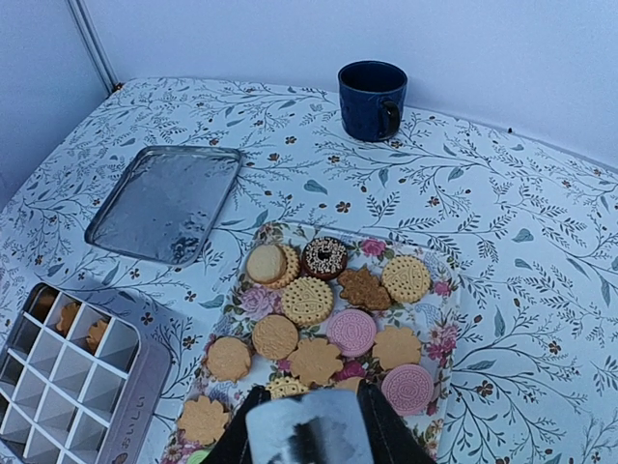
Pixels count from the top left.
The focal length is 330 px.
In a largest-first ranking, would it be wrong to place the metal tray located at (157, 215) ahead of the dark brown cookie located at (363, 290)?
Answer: no
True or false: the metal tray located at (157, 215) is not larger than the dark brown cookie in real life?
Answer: false
